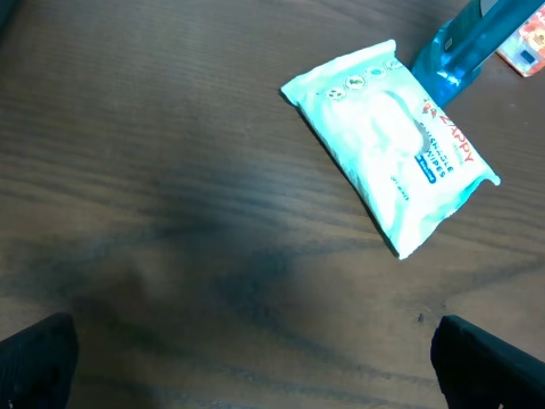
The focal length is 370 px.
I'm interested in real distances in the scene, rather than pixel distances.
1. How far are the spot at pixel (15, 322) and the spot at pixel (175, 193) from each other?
Around 95 mm.
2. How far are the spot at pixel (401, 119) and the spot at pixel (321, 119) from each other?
Around 46 mm.
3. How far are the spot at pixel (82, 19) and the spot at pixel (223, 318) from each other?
Around 205 mm.
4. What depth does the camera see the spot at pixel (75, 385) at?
Approximately 153 mm.
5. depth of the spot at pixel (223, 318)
Around 181 mm.
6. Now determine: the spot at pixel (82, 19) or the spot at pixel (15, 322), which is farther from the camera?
The more distant is the spot at pixel (82, 19).
